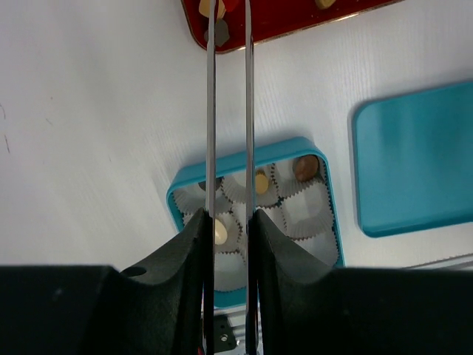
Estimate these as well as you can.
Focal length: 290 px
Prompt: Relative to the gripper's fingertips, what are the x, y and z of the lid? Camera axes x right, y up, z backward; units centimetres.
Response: [22.0, 6.6, -20.6]

